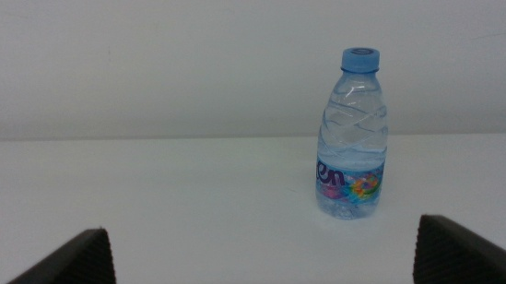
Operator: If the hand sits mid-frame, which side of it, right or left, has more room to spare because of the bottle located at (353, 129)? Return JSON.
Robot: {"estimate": "left"}
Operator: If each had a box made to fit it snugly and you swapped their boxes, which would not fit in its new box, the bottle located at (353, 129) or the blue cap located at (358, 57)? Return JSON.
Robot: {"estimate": "the bottle"}
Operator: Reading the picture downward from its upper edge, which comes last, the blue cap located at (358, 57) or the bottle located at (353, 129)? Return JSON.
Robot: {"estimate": "the bottle"}
